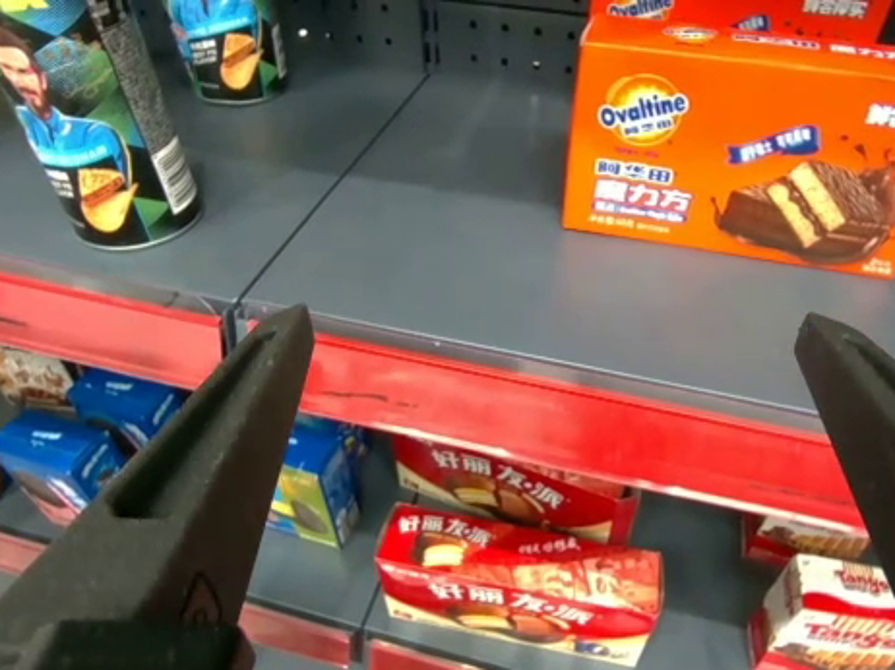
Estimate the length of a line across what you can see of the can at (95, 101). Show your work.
Actual size ≈ 6.3 cm
Edges: (28, 138), (154, 70)
Size in pixels = sqrt((154 - 28)^2 + (138 - 70)^2) = 143 px
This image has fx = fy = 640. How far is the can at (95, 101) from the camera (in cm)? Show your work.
Depth = focal length * actual size / size in pixels = 640 * 6.3 / 143 = 28.2 cm
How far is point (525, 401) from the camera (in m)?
0.28
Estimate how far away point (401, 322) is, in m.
0.29
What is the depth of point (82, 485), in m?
0.55
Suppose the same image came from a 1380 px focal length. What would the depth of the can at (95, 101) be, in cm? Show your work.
Depth = focal length * actual size / size in pixels = 1380 * 6.3 / 143 = 60.8 cm
